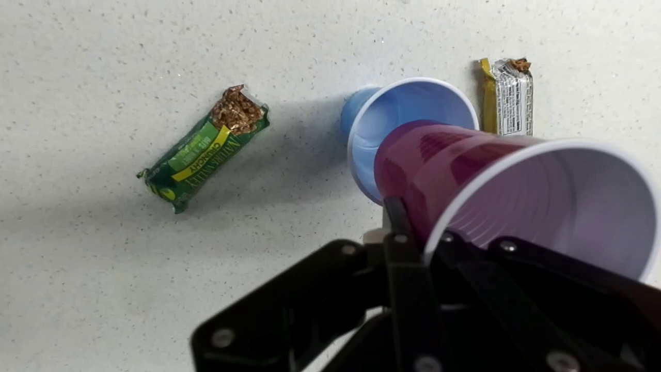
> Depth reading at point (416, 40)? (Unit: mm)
344
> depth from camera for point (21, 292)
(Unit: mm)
367
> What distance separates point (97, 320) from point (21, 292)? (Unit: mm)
72
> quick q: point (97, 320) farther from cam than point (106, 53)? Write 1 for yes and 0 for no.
1
